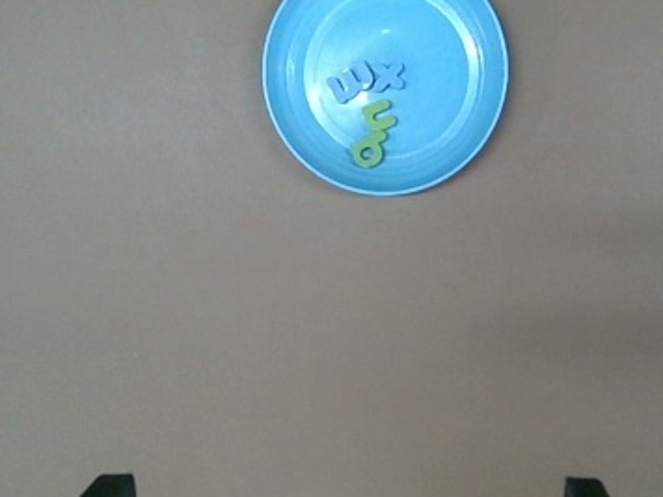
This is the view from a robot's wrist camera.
From where the picture was taken, the surface at (x=274, y=51) is about 23.4 inches away.
Looking through the camera, the blue plate near (x=444, y=15) is about 22.9 inches away.
The estimated distance from the blue plate near (x=444, y=15) to the surface at (x=487, y=95) is 2.9 inches.
Out of the surface at (x=487, y=95) and the surface at (x=90, y=470), the one further from the camera is the surface at (x=90, y=470).
The distance from the surface at (x=369, y=188) to the surface at (x=90, y=470) is 14.5 inches.
The distance between the lens and the surface at (x=295, y=473) is 25.9 inches.
